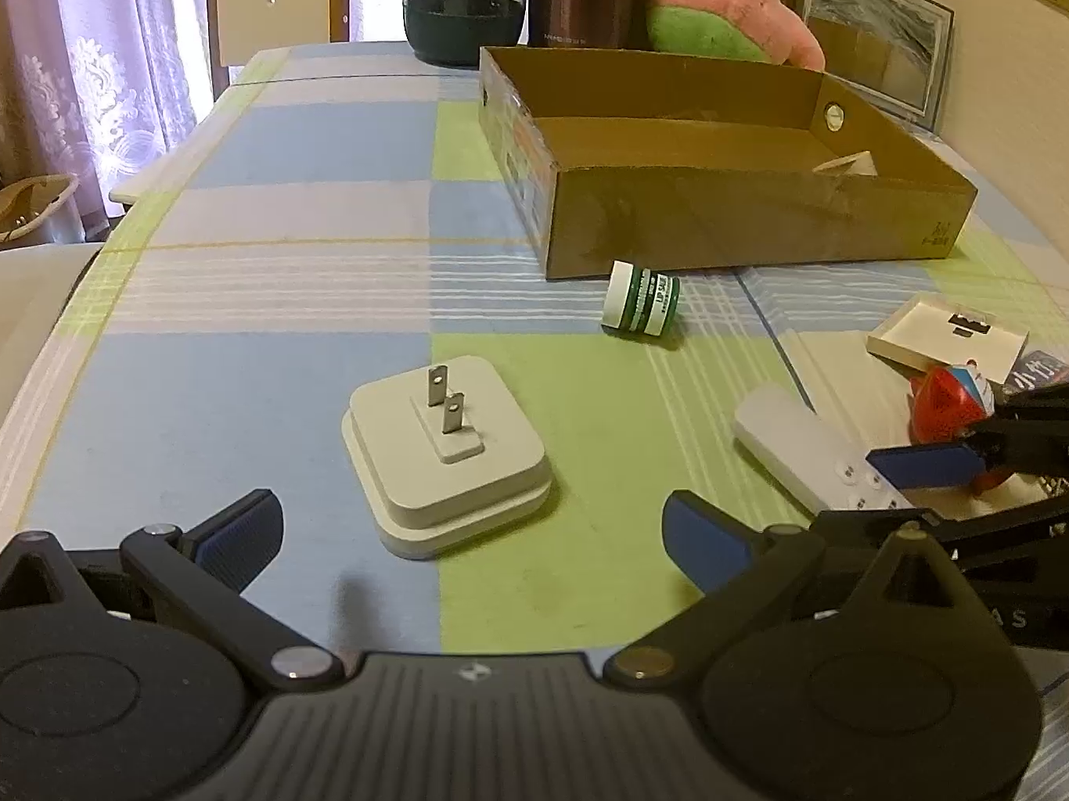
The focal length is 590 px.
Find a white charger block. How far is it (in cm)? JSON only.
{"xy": [435, 490], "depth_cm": 17.8}
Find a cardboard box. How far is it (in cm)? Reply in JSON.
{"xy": [635, 193], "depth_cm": 26.3}
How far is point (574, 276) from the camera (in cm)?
29.5
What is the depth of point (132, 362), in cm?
24.7
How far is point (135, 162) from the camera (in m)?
1.475
